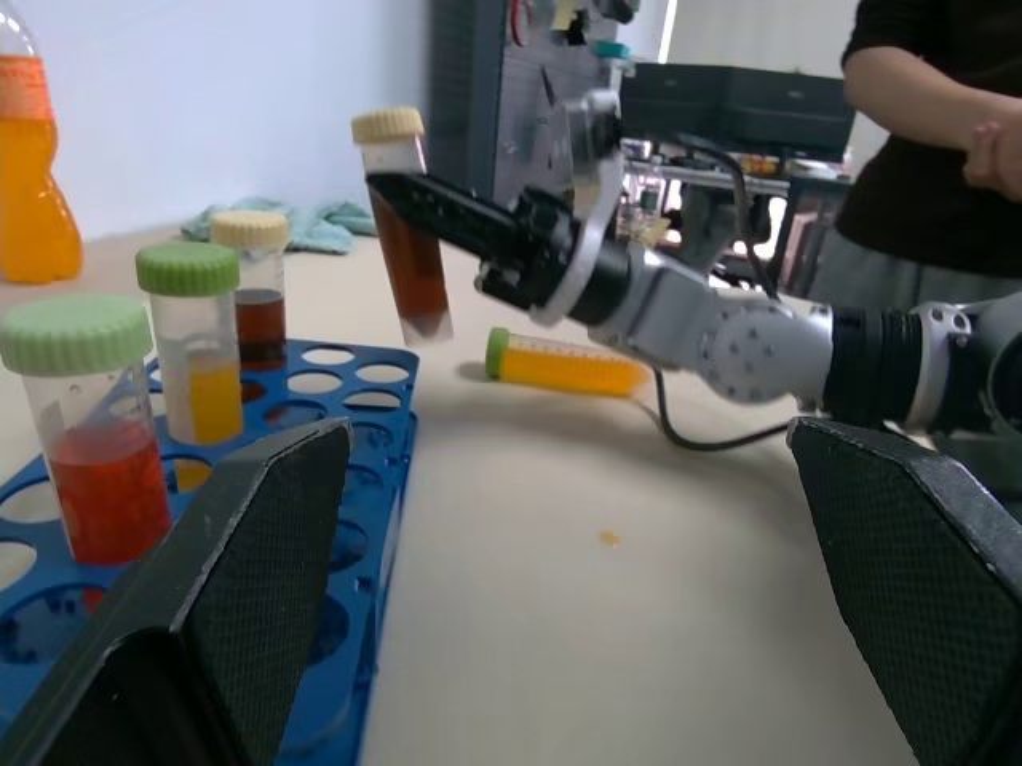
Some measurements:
Which of the yellow tube or the green cap @ (75, 334) could a straight wire from the camera reach using the shorter length?
The green cap.
If the two were slid sideways, each keeping its distance from the camera, until they overlapped in the picture, which of the yellow tube or the green cap @ (75, 334) would be on top?
The green cap.
If the yellow tube tows the green cap @ (75, 334) behind it, which way is the pair heading in the image, left or right?
Right.
A person stands across from the camera looking straight at it. To that person, is the green cap @ (75, 334) on the left or right side of the yellow tube?
Right.
